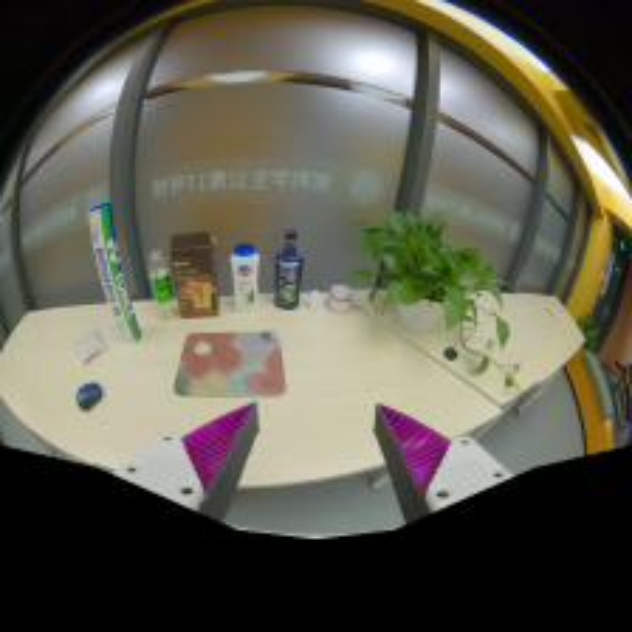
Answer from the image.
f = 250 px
Which sits further from the lens, point (418, 252) or point (517, 323)?
Options: point (517, 323) | point (418, 252)
-> point (517, 323)
Which one is farther, camera-wise: point (514, 255) or point (198, 269)?
Options: point (514, 255) | point (198, 269)
-> point (514, 255)
Point (125, 190) is how far from the camera?
Options: 107.3 centimeters | 51.4 centimeters
-> 51.4 centimeters
distance from camera to point (122, 232)?
Options: 131.8 centimeters | 61.7 centimeters
-> 61.7 centimeters
